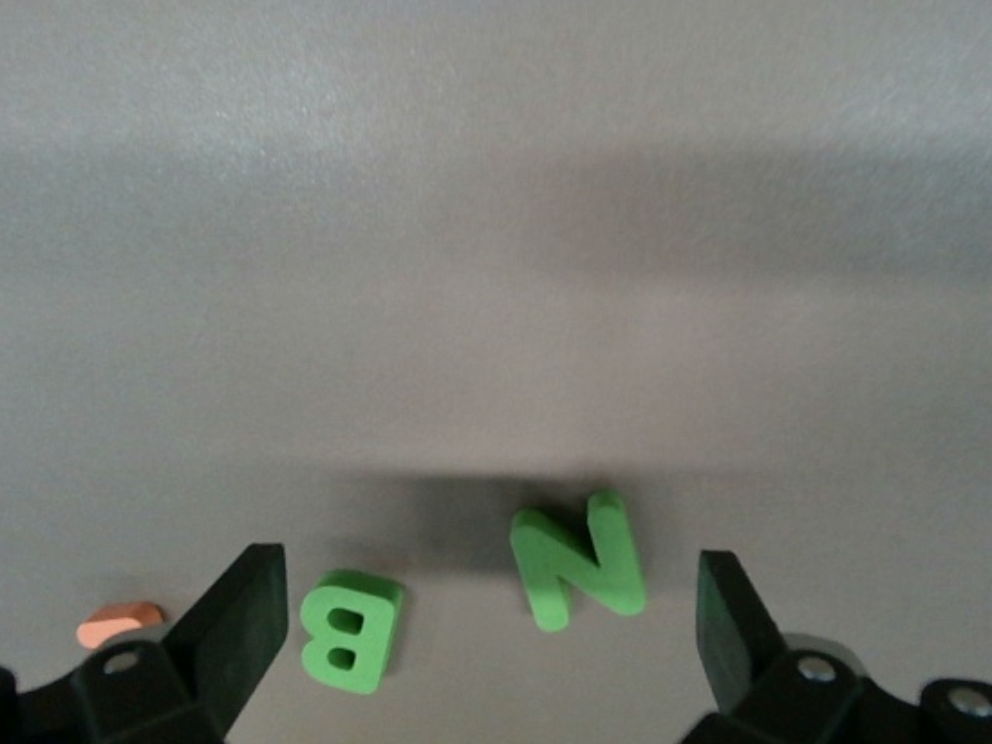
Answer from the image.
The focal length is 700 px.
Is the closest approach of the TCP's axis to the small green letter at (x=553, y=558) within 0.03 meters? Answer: yes
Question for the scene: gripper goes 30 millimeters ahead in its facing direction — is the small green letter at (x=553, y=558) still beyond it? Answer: no
